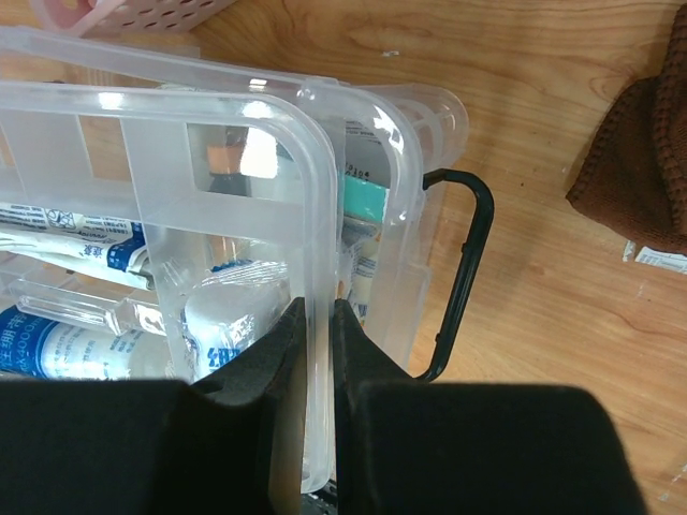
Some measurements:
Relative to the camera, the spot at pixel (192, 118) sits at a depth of 4.2 inches.
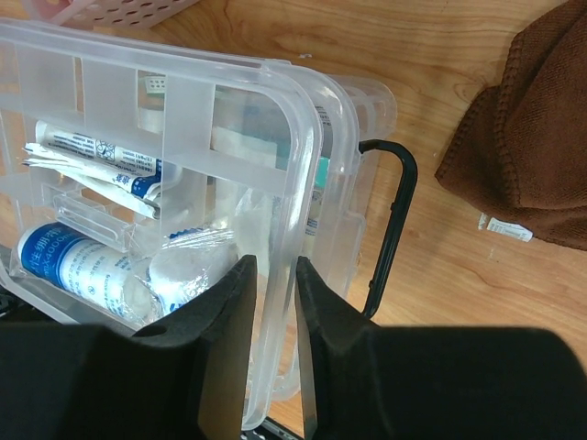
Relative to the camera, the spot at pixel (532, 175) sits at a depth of 7.0 inches.
